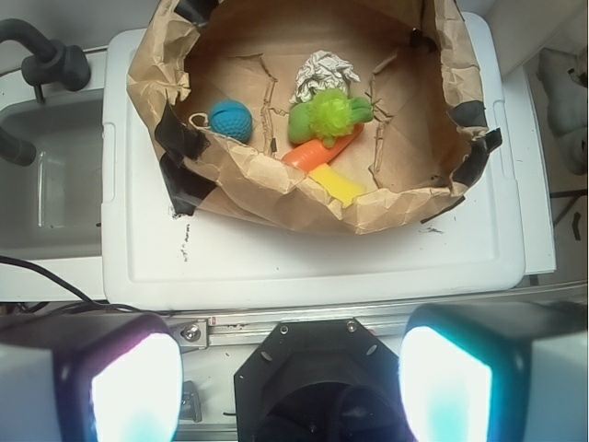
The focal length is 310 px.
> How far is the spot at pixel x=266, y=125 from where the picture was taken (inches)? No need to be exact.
Estimated at 12 in.
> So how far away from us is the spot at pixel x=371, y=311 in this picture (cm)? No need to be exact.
It's about 30 cm away.
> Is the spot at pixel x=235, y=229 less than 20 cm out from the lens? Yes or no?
no
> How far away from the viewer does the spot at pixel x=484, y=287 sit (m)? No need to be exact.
Roughly 0.30 m from the viewpoint.
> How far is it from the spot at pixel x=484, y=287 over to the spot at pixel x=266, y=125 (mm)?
275 mm or so.
